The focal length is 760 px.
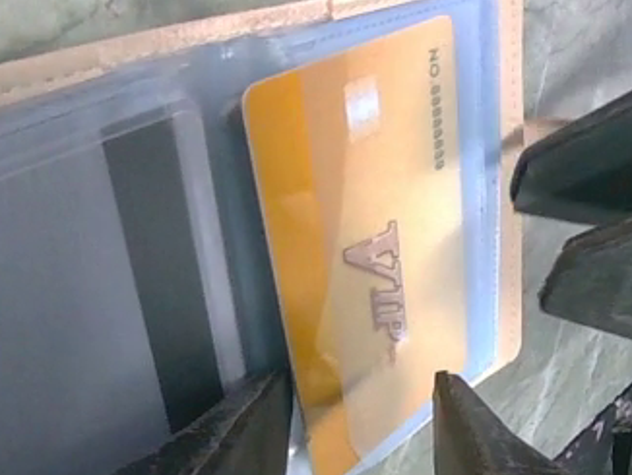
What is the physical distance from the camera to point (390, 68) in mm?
148

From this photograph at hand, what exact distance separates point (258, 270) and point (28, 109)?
4.8 cm

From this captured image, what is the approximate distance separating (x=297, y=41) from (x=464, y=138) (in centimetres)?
5.0

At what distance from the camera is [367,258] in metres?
0.153

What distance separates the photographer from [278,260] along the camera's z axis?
0.136m

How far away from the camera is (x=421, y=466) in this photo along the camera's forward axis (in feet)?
0.676

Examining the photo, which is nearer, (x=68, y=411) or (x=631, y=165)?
(x=68, y=411)

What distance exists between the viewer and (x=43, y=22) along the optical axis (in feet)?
0.356

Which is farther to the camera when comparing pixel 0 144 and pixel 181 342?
pixel 181 342

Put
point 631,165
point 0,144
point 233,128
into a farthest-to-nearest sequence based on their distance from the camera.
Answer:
1. point 631,165
2. point 233,128
3. point 0,144

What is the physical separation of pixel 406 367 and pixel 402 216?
37 mm

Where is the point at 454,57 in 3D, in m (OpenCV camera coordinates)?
(0.029, -0.038, 0.161)

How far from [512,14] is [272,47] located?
7.2 cm

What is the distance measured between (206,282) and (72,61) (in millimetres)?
41

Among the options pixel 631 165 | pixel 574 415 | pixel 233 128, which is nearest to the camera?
pixel 233 128

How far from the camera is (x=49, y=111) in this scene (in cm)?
11.2

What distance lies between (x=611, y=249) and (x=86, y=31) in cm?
8.5

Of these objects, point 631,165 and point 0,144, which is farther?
point 631,165

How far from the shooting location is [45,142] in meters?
0.112

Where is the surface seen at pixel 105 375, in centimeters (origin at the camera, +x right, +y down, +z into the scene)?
(-3.3, 2.2, 12.3)

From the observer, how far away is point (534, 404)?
0.813ft

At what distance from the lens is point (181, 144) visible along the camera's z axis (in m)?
0.126

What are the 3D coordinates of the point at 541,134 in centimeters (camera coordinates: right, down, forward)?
(6.1, -2.8, 20.3)
